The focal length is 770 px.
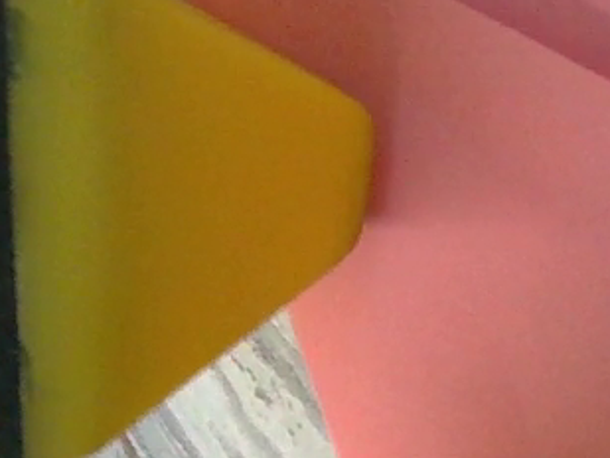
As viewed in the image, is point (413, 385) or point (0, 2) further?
point (413, 385)

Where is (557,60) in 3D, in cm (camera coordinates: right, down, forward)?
(2.4, -1.6, 7.2)

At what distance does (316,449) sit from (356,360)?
0.016 metres

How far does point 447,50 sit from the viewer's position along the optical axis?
0.079 m

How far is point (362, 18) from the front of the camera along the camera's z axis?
3.36 inches

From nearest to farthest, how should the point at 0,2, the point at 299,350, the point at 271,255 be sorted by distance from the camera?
1. the point at 0,2
2. the point at 271,255
3. the point at 299,350

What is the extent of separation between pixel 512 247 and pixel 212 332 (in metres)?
0.032

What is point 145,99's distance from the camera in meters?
0.054

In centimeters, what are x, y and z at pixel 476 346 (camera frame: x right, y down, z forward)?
(1.9, 1.3, 8.2)

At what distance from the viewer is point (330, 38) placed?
8.8 cm

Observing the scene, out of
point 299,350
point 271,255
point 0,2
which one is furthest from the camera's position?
point 299,350

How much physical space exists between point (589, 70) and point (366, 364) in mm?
43

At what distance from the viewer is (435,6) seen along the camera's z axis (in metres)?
0.080

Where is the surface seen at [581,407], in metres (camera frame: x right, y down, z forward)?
(0.028, 0.018, 0.074)

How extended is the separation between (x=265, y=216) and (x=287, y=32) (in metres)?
0.033

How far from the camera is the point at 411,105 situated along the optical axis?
0.269 feet

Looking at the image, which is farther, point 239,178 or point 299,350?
point 299,350

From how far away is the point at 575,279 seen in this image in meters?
0.072

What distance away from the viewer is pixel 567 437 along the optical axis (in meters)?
0.075

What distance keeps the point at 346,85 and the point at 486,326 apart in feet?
0.100

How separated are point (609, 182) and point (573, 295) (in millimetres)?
12

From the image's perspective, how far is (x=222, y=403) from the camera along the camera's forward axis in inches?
4.44

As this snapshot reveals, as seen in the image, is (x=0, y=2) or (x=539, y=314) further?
(x=539, y=314)
